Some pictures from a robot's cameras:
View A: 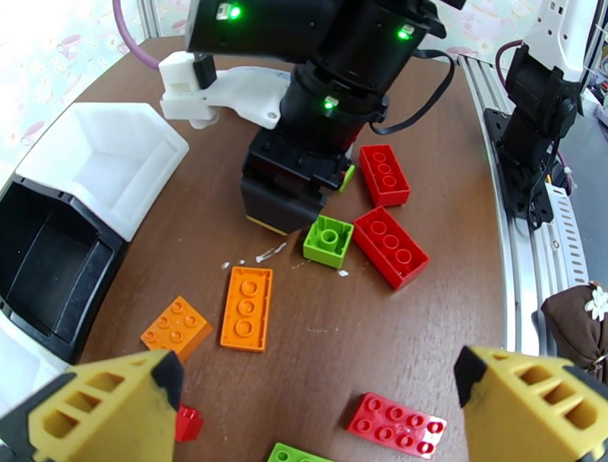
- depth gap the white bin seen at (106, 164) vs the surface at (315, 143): 130mm
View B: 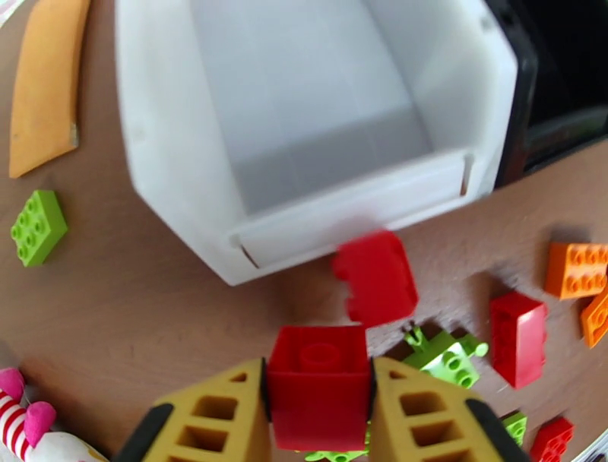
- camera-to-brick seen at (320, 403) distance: 81mm
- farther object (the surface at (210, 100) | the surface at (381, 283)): the surface at (210, 100)
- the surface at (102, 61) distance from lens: 156mm
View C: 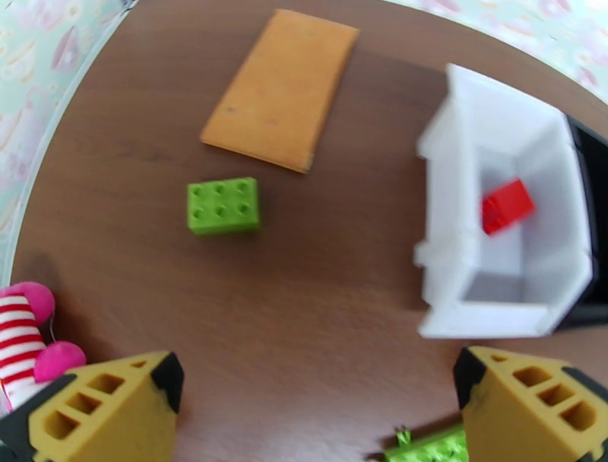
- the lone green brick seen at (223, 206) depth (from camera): 208mm
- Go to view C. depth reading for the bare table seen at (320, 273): 221mm
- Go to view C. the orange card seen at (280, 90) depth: 245mm
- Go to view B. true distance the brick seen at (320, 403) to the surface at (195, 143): 98mm
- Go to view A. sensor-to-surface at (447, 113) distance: 399mm
